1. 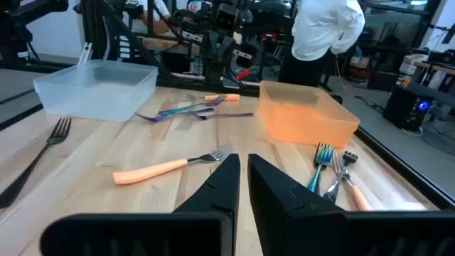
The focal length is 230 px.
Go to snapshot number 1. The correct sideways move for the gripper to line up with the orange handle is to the left.
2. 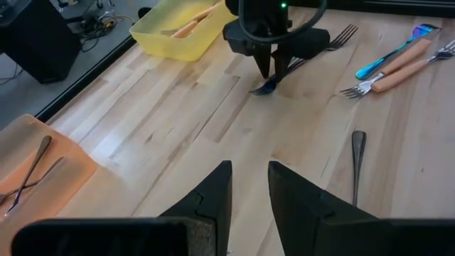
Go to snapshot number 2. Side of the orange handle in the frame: right.
